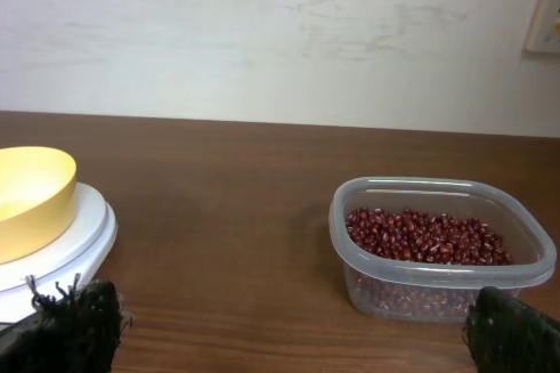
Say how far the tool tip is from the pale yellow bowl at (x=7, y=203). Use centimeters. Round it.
About 36 centimeters.
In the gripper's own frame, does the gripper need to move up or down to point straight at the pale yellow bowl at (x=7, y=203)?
Down.
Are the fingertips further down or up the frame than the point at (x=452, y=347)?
Up.
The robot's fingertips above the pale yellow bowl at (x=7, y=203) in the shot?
No.
